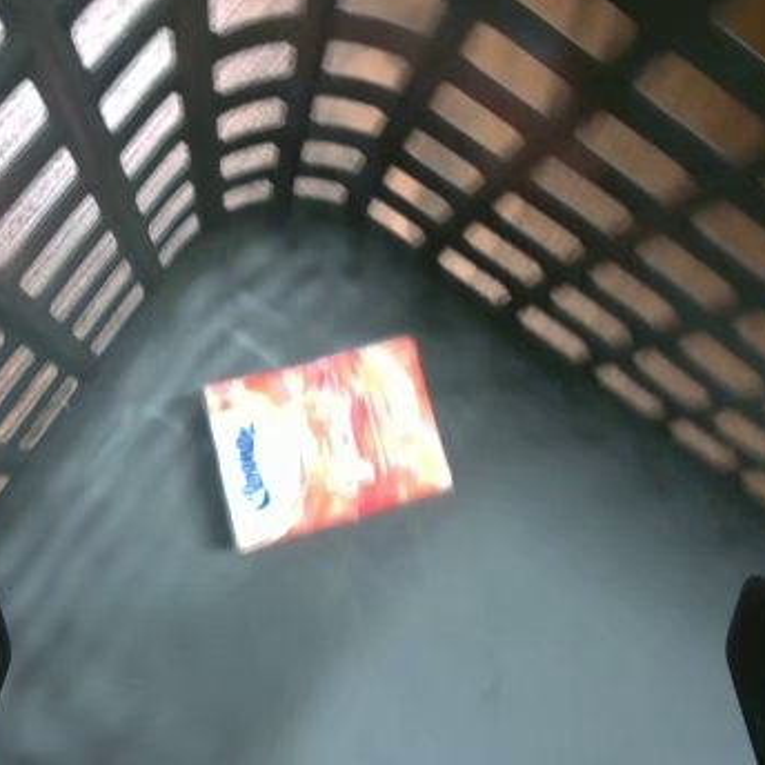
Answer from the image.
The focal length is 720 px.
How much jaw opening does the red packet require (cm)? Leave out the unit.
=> 7.1
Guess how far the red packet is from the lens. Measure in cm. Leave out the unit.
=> 23.7
